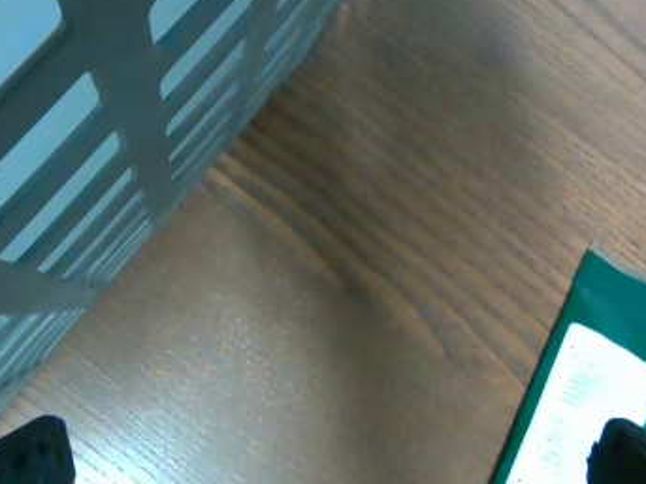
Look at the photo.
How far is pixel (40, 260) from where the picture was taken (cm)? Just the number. 10.9
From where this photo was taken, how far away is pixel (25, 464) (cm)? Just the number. 8.5
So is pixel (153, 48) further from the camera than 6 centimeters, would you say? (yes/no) Yes.
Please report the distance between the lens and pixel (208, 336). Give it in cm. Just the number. 27.8
